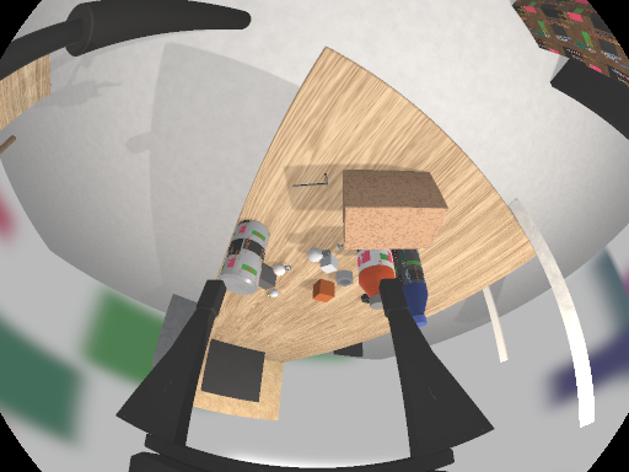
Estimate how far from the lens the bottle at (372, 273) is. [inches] 13.0 in
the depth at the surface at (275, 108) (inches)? 35.6 in
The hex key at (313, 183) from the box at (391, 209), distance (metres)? 0.128 m
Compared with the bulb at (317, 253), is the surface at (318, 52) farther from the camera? yes
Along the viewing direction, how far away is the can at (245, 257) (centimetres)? 34.1 cm
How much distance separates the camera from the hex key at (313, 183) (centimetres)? 32.9 cm
